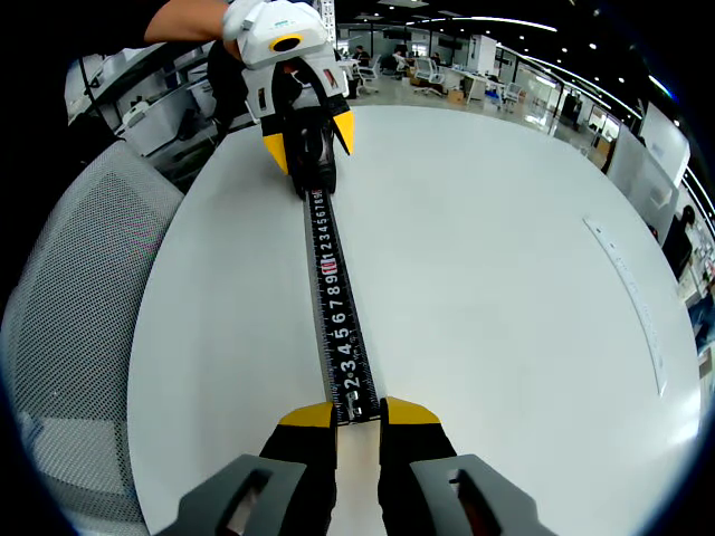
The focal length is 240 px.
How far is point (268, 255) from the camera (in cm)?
18.6
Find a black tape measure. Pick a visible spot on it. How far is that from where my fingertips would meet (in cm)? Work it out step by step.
Where the fingertips would meet: at (366, 392), depth ≈ 12.5 cm
Black tape measure: at (346, 363), depth ≈ 12.2 cm
Forward = object depth − fingertip depth = 12.2 − 12.5 = -0.3 cm
Right of the fingertips ≈ -1.1 cm
Down from the fingertips ≈ -2.0 cm
Total distance = √(forward² + right² + down²) = √((-0.3)² + (-1.1)² + (-2.0)²) = 2.3 cm
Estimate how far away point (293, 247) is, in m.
0.189
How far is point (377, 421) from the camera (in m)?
0.115
